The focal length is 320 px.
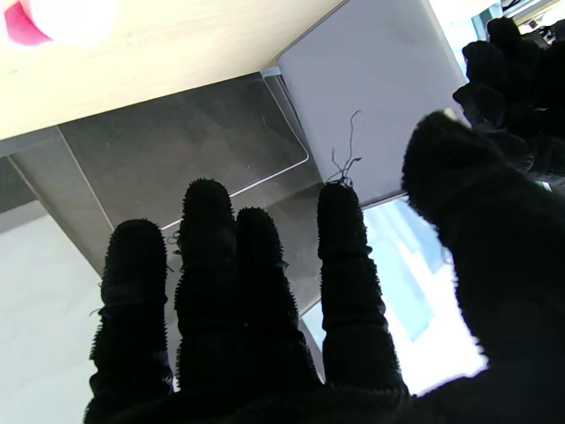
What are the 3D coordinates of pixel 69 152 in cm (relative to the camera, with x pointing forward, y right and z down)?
(42.7, -27.0, -7.5)

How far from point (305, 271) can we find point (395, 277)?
0.18 meters

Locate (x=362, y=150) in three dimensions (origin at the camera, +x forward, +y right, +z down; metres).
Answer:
(0.427, 0.108, -0.082)

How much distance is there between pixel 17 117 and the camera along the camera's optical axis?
0.30 m

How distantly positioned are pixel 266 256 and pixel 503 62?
176mm

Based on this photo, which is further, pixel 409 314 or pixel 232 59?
pixel 409 314

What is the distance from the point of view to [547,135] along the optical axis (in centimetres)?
16.2

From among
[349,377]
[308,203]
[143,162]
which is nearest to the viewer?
[349,377]

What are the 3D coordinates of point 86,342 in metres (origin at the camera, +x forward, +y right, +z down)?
(0.386, -0.227, 0.152)

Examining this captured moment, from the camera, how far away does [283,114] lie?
1.885 ft

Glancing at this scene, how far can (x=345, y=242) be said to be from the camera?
0.421 feet

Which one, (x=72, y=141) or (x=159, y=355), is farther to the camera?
(x=72, y=141)

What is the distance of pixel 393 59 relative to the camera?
372mm

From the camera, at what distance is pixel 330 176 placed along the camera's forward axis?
47.1cm

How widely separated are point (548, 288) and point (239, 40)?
0.38 m

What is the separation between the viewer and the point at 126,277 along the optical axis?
0.364 feet

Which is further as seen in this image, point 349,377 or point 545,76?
point 545,76

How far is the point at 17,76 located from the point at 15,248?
0.741ft

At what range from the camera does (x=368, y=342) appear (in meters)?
0.11

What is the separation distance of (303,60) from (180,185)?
0.24 meters

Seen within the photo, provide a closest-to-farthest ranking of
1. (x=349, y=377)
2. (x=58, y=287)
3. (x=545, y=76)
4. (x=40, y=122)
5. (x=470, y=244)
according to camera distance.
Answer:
(x=470, y=244), (x=349, y=377), (x=545, y=76), (x=40, y=122), (x=58, y=287)

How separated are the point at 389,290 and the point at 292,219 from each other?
219 mm

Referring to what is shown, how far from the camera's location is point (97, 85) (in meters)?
0.32
